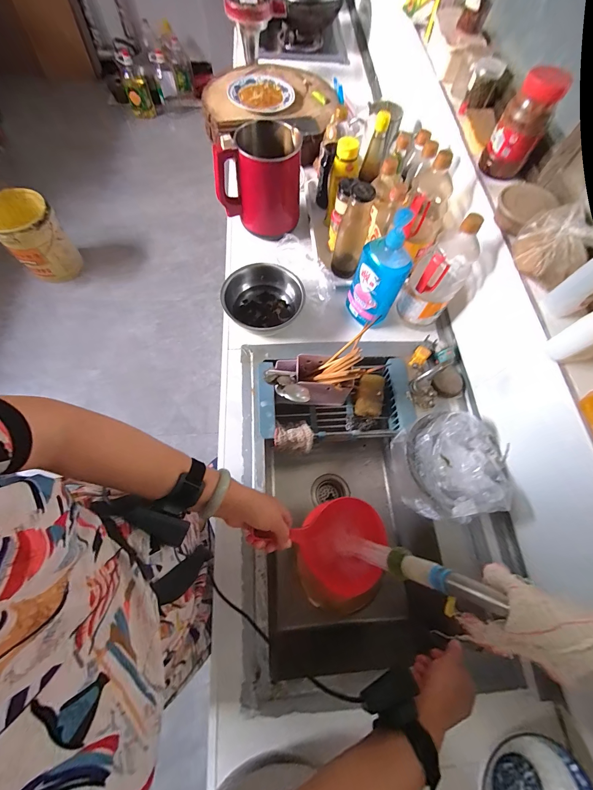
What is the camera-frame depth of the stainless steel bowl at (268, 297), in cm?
78.7
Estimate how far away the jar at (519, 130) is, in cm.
63.0
